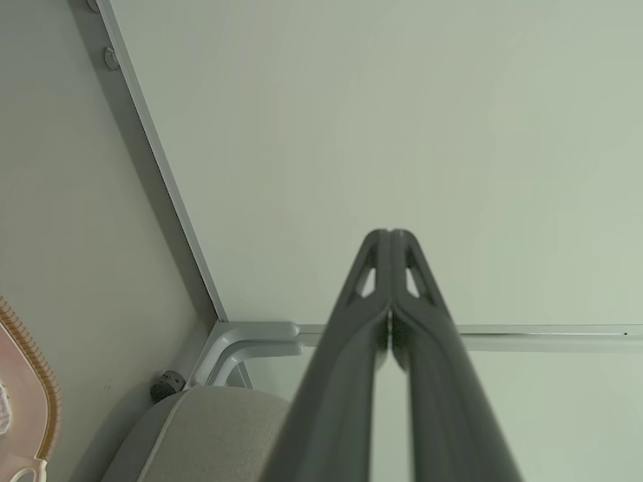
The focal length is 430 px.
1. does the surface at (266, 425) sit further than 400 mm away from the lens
Yes
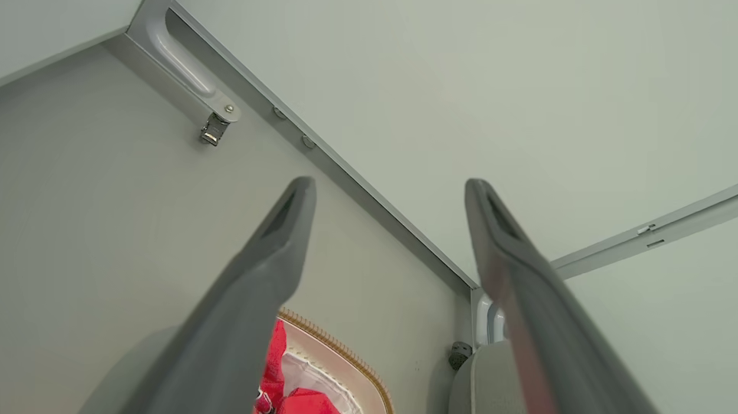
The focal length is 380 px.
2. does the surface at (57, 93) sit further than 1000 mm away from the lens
No
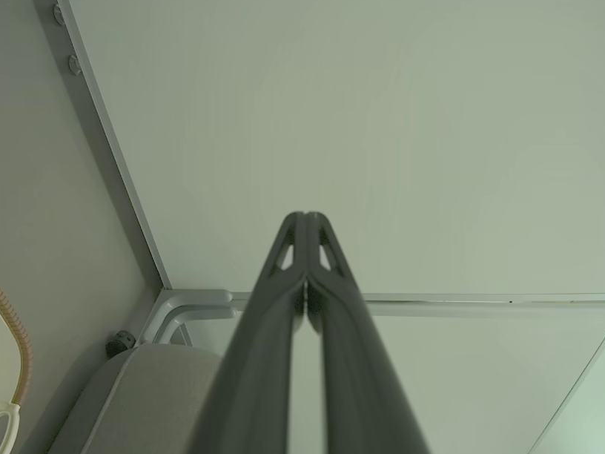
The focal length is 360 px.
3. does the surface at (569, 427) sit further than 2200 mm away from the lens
No
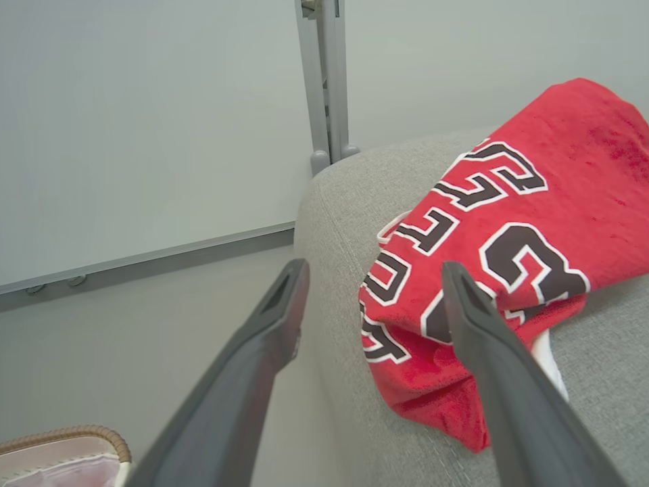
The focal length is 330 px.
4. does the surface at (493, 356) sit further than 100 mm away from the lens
No
